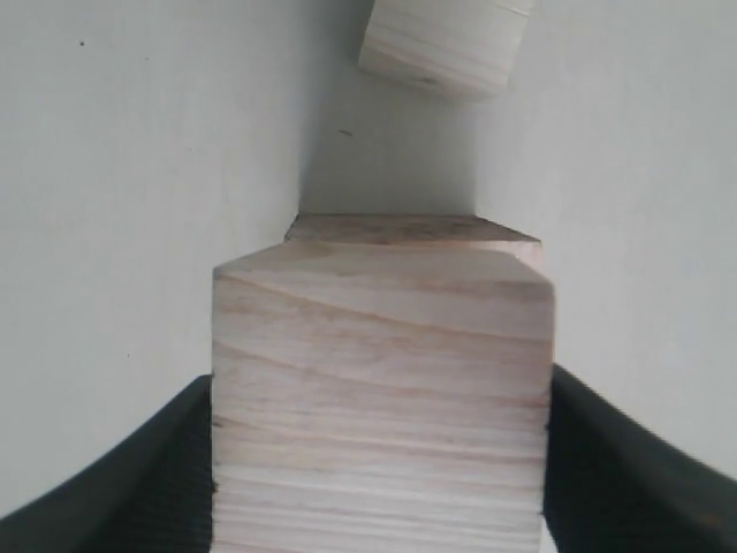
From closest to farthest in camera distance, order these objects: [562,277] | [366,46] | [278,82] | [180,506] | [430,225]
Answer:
[180,506] → [366,46] → [430,225] → [278,82] → [562,277]

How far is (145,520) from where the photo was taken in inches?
3.12

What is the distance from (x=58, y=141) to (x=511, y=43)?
0.583 ft

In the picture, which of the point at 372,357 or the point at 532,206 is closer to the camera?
the point at 372,357

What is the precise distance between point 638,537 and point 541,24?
0.213 metres

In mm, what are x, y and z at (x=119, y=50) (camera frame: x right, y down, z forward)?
(-98, -80, 226)

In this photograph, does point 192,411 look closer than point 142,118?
Yes

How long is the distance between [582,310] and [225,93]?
18.1cm

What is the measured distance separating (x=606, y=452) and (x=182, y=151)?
19.9 cm

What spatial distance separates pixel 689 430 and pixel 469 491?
21.3 cm

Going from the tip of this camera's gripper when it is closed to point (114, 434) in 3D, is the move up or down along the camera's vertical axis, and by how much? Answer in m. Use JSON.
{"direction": "down", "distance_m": 0.045}

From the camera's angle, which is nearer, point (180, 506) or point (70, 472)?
point (180, 506)

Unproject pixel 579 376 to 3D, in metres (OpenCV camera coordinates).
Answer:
(0.098, 0.056, 0.263)

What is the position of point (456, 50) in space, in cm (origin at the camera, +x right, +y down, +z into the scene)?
(3.0, -6.7, 18.8)

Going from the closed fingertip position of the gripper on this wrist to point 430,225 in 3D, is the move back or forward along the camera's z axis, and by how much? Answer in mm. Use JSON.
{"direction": "forward", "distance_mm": 92}

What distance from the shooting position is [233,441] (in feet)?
0.342

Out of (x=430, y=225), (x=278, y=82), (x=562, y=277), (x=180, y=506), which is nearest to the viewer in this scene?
(x=180, y=506)

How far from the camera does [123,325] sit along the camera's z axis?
243 millimetres

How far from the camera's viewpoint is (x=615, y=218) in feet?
0.828

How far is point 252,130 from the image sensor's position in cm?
23.5

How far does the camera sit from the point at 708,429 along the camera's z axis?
27.2 cm

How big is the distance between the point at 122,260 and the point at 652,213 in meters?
0.230

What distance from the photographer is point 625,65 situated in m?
0.242

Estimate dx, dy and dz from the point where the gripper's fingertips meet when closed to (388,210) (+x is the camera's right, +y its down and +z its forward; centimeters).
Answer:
(0.8, -5.3, 12.4)

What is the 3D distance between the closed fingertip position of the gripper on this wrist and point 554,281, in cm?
16.0

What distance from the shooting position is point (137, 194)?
235 millimetres

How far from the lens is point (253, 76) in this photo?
0.231 m
